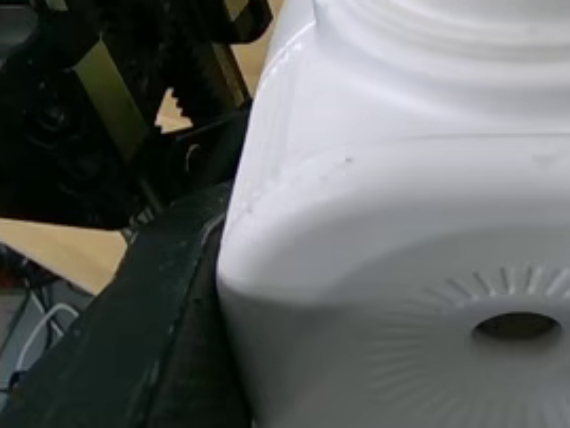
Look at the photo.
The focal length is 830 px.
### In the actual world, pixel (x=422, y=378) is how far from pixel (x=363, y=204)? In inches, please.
0.9 inches

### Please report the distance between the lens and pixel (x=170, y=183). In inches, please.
5.6 inches

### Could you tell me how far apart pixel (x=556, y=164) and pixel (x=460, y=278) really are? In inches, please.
0.5 inches

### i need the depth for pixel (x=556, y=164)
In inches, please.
2.4 inches

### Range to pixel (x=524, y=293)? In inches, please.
2.7 inches

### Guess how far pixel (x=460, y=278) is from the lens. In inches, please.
2.7 inches

